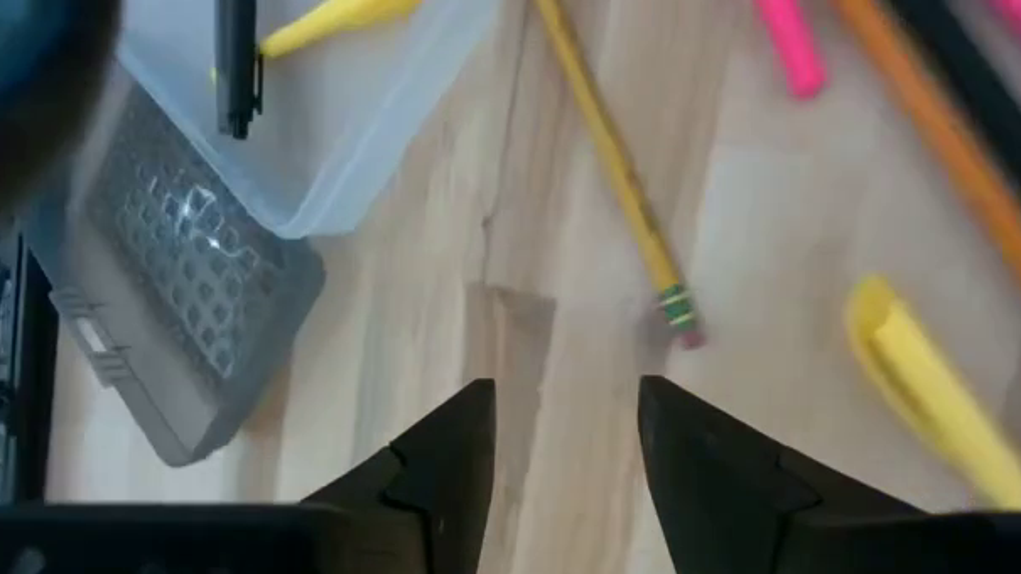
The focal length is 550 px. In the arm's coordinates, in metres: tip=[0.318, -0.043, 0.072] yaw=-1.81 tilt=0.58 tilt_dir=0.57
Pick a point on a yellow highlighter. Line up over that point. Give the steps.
Yellow highlighter: at (908, 370)
Going straight down, the gripper lands at: (658, 375)
Gap right in the image ≈ 0.069 m
Gap up in the image ≈ 0.003 m
Image right, in the arm's axes = (cos(yaw), sin(yaw)) = (cos(-1.81), sin(-1.81)) = (-0.237, -0.972)
Image up, in the arm's axes = (-sin(yaw), cos(yaw)) = (0.972, -0.237)
Move = gap right * image right + gap up * image up = 0.069 * (-0.237, -0.972) + 0.003 * (0.972, -0.237) = (-0.013, -0.068) m
New position = tip + move = (0.318, -0.043) + (-0.013, -0.068) = (0.305, -0.111) m
Distance to move = sqrt((-0.013)^2 + (-0.068)^2) = 0.069 m
Already lined up (within 0.02 m)? 0.069 >= 0.02, so no
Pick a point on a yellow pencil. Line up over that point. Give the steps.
Yellow pencil: at (675, 301)
Going straight down, the gripper lands at: (658, 375)
Gap right in the image ≈ 0.007 m
Gap up in the image ≈ 0.024 m
Image right, in the arm's axes = (cos(yaw), sin(yaw)) = (cos(-1.81), sin(-1.81)) = (-0.237, -0.972)
Image up, in the arm's axes = (-sin(yaw), cos(yaw)) = (0.972, -0.237)
Move = gap right * image right + gap up * image up = 0.007 * (-0.237, -0.972) + 0.024 * (0.972, -0.237) = (0.022, -0.012) m
New position = tip + move = (0.318, -0.043) + (0.022, -0.012) = (0.340, -0.055) m
Distance to move = sqrt(0.022^2 + (-0.012)^2) = 0.025 m
Already lined up (within 0.02 m)? 0.025 >= 0.02, so no
